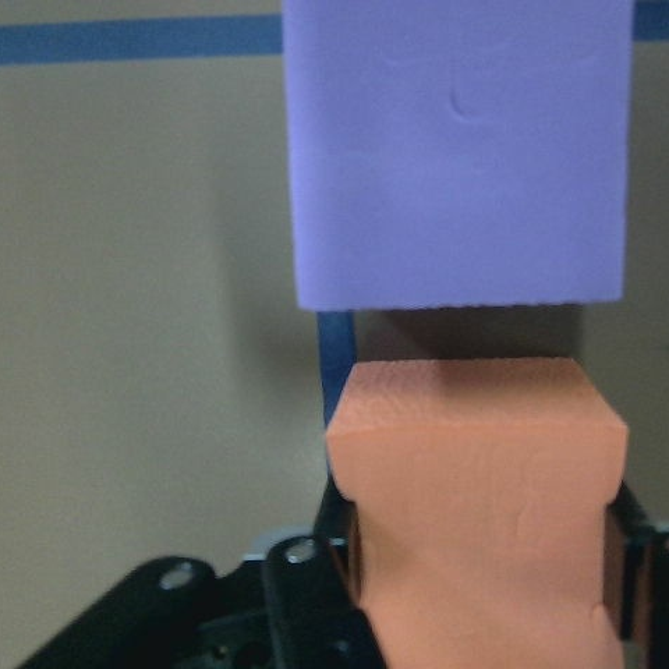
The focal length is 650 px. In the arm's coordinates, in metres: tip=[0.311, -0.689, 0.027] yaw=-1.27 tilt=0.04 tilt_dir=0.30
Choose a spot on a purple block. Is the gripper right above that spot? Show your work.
Purple block: pixel (457, 126)
Spot straight below the gripper: (473, 490)
Error right in the picture ≈ -0.003 m
Error up in the picture ≈ 0.081 m
Picture right, in the arm's axes = (cos(yaw), sin(yaw)) = (cos(-1.27), sin(-1.27)) = (0.296, -0.955)
Picture up, in the arm's axes = (-sin(yaw), cos(yaw)) = (0.955, 0.296)
Move = error right × picture right + error up × picture up = -0.003 × (0.296, -0.955) + 0.081 × (0.955, 0.296) = (0.076, 0.027) m
Target = tip + move = (0.311, -0.689) + (0.076, 0.027) = (0.387, -0.662) m
Length of the move = √(0.076² + 0.027²) = 0.081 m
Lined up (within 0.02 m)? 0.081 ≥ 0.02, so no
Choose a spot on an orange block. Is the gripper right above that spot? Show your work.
Orange block: pixel (478, 467)
Spot straight below the gripper: (473, 490)
Error right in the picture ≈ 0.000 m
Error up in the picture ≈ 0.015 m
Picture right, in the arm's axes = (cos(yaw), sin(yaw)) = (cos(-1.27), sin(-1.27)) = (0.296, -0.955)
Picture up, in the arm's axes = (-sin(yaw), cos(yaw)) = (0.955, 0.296)
Move = error right × picture right + error up × picture up = 0.000 × (0.296, -0.955) + 0.015 × (0.955, 0.296) = (0.014, 0.004) m
Target = tip + move = (0.311, -0.689) + (0.014, 0.004) = (0.325, -0.685) m
Length of the move = √(0.014² + 0.004²) = 0.015 m
Lined up (within 0.02 m)? 0.015 < 0.02, so yes
